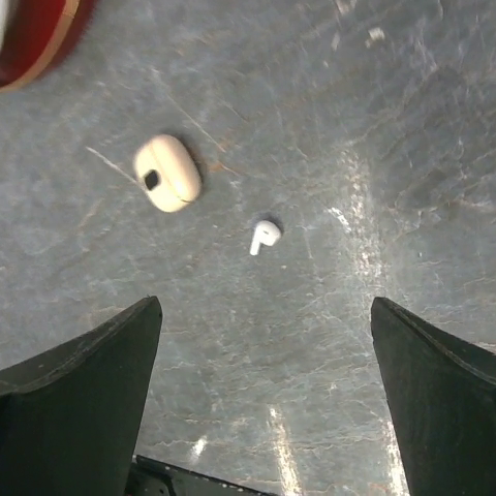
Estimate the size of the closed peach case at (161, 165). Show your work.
True size: about 5.3 cm
Opposite edges: (147, 142), (187, 204)
Apparent size = sqrt((187 - 147)^2 + (204 - 142)^2) = 74 px
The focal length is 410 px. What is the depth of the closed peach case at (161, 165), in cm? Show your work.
Distance from the camera = focal length * true size / apparent size = 410 * 5.3 / 74 = 29.4 cm
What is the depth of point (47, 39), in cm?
31.6
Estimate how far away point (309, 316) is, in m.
0.291
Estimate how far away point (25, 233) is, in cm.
43.3
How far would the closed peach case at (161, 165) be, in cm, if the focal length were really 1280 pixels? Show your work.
Distance from the camera = focal length * true size / apparent size = 1280 * 5.3 / 74 = 91.7 cm
